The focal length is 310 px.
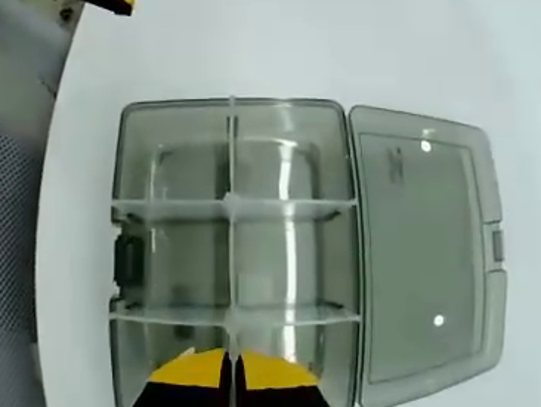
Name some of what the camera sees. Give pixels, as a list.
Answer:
- thin clear divider [234, 154]

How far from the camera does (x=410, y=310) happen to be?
0.152m

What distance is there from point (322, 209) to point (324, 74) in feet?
0.367

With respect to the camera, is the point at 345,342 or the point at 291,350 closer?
the point at 345,342

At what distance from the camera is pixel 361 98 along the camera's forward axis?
0.208 m

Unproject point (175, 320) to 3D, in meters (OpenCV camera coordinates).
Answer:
(-0.040, 0.050, 0.121)

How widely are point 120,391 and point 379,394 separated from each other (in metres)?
0.128

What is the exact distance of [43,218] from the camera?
0.169 meters

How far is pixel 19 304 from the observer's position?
0.165 m

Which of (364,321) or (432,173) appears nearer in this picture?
(364,321)

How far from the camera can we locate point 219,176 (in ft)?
0.607

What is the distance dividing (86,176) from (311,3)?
22.3 cm

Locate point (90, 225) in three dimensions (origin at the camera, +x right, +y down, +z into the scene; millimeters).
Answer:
(-111, 13, 171)

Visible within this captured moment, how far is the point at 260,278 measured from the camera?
0.175m

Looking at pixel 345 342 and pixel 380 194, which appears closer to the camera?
pixel 345 342

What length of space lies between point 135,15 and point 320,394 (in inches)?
10.98

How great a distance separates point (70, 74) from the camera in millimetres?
192

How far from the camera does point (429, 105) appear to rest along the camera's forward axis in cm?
21.4
